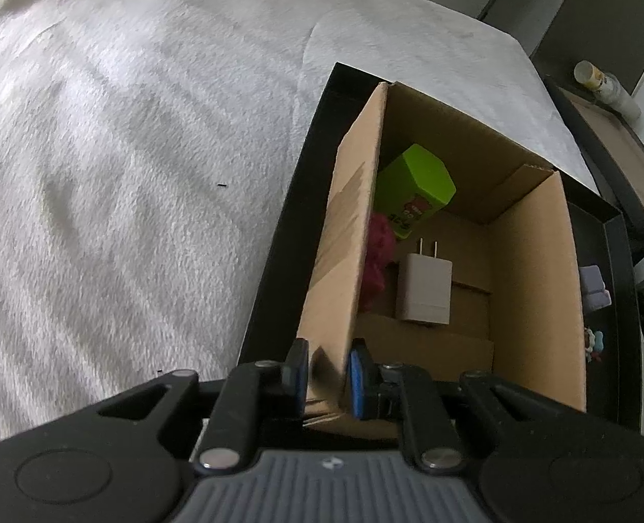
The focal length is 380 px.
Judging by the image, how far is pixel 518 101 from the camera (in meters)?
0.47

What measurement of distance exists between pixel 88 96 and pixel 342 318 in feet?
0.97

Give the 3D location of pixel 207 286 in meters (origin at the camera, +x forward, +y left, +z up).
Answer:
(0.229, 0.071, -0.015)

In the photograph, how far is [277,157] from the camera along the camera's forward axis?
0.29 m

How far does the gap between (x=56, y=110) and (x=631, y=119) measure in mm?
1189

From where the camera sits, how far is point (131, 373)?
0.19m

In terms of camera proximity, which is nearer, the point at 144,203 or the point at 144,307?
the point at 144,307

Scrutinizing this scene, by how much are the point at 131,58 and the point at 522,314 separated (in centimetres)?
40.6

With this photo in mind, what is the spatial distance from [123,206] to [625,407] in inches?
19.67

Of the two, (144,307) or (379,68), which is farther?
(379,68)

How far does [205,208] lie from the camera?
0.25 meters

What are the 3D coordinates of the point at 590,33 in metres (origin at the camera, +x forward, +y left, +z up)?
(0.598, -0.619, 0.531)

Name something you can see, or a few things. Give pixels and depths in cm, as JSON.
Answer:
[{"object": "white charger", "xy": [424, 291], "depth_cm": 24.4}, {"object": "black tray", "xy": [280, 242], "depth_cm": 24.3}, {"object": "green hexagonal box", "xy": [416, 189], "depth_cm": 23.3}, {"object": "white bedspread", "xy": [106, 146], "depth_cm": 24.7}, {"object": "cardboard box", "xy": [533, 284], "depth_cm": 22.7}, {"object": "lilac toy armchair", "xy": [593, 288], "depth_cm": 28.7}]

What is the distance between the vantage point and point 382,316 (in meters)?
0.24

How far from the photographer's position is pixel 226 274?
0.24m

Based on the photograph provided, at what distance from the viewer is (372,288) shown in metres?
0.23

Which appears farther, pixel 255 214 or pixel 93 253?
pixel 255 214

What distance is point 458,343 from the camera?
0.25 metres
